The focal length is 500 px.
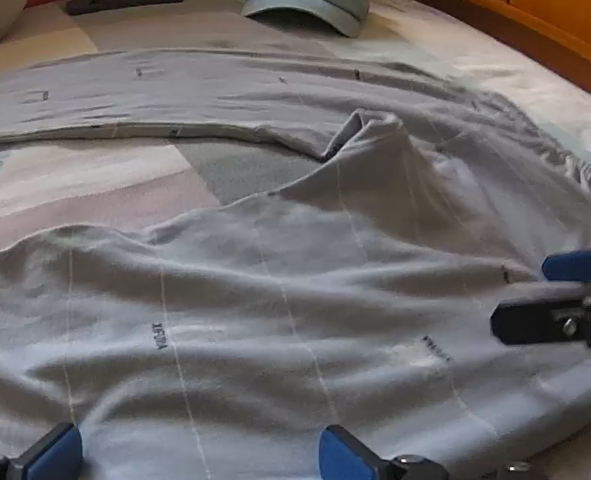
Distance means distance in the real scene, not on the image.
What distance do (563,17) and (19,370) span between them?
955 mm

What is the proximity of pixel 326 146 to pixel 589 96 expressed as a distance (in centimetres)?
59.8

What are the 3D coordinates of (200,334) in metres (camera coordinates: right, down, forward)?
(-0.037, 0.037, 0.189)

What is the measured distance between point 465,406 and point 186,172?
0.197 metres

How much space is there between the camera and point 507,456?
17.3 centimetres

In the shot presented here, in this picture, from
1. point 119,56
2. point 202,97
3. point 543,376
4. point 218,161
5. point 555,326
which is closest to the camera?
point 555,326

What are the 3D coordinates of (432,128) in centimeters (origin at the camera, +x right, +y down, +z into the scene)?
(10.7, -8.7, 36.9)

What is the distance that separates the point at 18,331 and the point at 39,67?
336mm

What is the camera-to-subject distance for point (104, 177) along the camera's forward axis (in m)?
0.275

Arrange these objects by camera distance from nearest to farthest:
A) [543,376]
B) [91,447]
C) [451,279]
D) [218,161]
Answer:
[91,447]
[543,376]
[451,279]
[218,161]

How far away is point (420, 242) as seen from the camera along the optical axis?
26.9cm

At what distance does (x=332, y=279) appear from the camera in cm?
23.2

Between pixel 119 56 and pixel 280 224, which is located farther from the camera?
pixel 119 56

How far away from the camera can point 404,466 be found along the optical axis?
9.9 cm

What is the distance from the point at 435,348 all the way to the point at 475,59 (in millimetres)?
581

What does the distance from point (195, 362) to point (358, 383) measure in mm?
63

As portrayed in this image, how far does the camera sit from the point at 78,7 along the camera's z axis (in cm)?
58.6

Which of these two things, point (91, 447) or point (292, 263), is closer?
point (91, 447)

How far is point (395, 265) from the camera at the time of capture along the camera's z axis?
0.247 metres

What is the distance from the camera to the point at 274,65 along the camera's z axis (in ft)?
1.475

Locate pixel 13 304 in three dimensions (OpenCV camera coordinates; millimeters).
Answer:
(-117, 25, 183)

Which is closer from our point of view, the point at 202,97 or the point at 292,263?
the point at 292,263

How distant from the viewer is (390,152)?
11.34 inches
